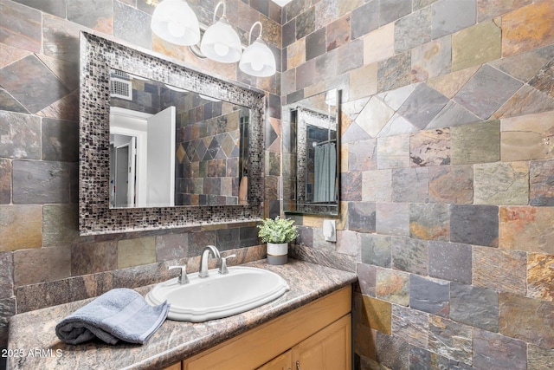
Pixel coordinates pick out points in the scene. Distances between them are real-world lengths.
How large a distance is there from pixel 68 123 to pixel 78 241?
495 millimetres

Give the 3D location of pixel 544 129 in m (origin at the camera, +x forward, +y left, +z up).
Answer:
(1.03, -0.98, 0.20)

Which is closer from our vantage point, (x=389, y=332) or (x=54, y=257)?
(x=54, y=257)

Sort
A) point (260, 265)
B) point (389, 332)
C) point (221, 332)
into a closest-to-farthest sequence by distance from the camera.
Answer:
point (221, 332)
point (389, 332)
point (260, 265)

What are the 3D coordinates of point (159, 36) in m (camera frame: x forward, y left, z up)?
(1.30, 0.54, 0.69)

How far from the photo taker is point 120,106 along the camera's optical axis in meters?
1.30

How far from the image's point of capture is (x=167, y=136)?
58.2 inches

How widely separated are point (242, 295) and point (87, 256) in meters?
0.75

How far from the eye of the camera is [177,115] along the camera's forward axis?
1517 millimetres

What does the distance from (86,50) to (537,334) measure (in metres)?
2.08

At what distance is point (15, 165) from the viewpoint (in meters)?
1.06

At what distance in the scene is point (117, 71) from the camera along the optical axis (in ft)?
4.22

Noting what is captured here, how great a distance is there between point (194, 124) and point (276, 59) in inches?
32.6

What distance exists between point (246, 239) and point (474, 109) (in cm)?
138

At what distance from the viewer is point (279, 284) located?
130 centimetres

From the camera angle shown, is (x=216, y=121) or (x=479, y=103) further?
(x=216, y=121)

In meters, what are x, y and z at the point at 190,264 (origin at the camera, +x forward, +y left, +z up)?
(1.52, 0.46, -0.43)

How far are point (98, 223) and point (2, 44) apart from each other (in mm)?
746

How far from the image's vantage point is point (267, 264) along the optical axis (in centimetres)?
176

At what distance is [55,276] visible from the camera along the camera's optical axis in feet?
3.72

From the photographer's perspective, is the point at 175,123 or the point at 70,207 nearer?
the point at 70,207

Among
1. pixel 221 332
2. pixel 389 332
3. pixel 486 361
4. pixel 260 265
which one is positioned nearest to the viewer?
pixel 221 332

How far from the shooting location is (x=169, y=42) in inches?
52.7
